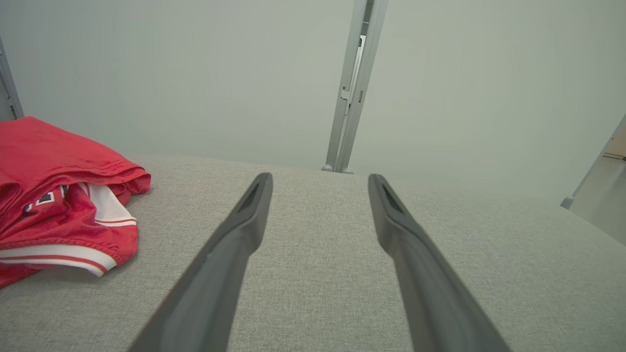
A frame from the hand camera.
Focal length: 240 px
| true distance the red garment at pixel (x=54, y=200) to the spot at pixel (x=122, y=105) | 25.5 in |
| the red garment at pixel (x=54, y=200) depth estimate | 8.2 in |
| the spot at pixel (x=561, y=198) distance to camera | 36.6 in |
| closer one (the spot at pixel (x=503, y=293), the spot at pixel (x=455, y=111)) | the spot at pixel (x=503, y=293) |
